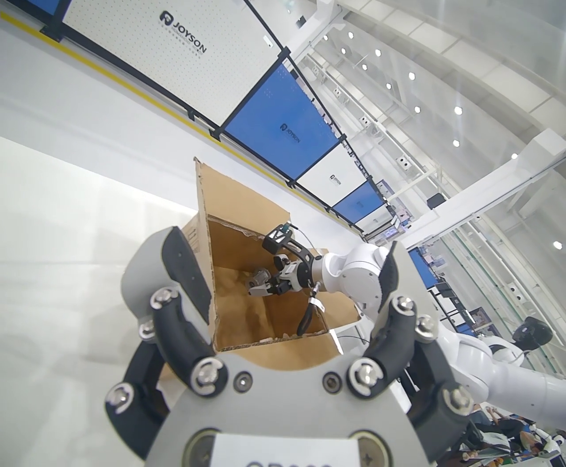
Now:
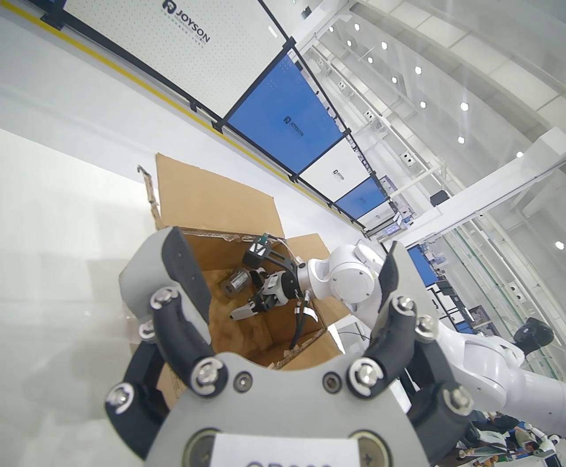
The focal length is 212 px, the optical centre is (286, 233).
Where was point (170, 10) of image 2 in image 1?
[167, 22]
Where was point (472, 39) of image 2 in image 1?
[464, 44]
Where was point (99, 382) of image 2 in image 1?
[100, 380]
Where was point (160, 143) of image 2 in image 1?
[160, 152]
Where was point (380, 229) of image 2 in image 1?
[379, 233]
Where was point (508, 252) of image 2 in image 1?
[507, 253]
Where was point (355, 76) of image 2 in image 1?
[350, 83]
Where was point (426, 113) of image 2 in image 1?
[420, 118]
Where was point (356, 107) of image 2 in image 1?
[351, 113]
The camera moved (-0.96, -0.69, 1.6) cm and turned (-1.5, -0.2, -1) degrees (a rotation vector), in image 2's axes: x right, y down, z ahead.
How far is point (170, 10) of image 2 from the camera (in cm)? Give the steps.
Same point in image 1: (167, 22)
Lens distortion: too large to triangulate
Depth by eye ≈ 143.2 cm
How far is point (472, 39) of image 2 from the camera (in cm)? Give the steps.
Same point in image 1: (464, 44)
Lens distortion: too large to triangulate
Depth by eye ≈ 378.1 cm
